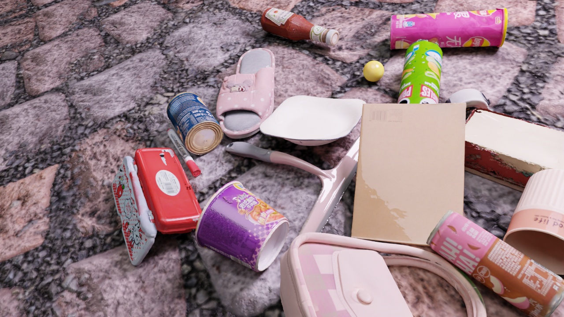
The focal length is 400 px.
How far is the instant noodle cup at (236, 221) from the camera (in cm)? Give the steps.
Edge pixels: (202, 209), (283, 244)
Physical span across the line of sight ≈ 12.6 cm
Span in pixels = √((283 − 202)² + (244 − 209)²) = 88 px
Distance from the camera = focal length × physical span / span in pixels = 400 × 12.6 / 88 = 57.3 cm
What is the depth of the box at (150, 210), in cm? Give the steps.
Edge pixels: (169, 148), (134, 265)
Physical span across the line of sight ≈ 20.8 cm
Span in pixels = √((169 − 134)² + (265 − 148)²) = 122 px
Distance from the camera = focal length × physical span / span in pixels = 400 × 20.8 / 122 = 68.2 cm
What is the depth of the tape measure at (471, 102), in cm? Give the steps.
Edge pixels: (462, 89), (488, 109)
Physical span across the line of sight ≈ 5.4 cm
Span in pixels = √((488 − 462)² + (109 − 89)²) = 33 px
Distance from the camera = focal length × physical span / span in pixels = 400 × 5.4 / 33 = 65.5 cm
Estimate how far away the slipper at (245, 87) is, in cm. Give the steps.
Edge pixels: (248, 50), (246, 137)
Physical span across the line of sight ≈ 17.9 cm
Span in pixels = √((248 − 246)² + (137 − 50)²) = 87 px
Distance from the camera = focal length × physical span / span in pixels = 400 × 17.9 / 87 = 82.3 cm
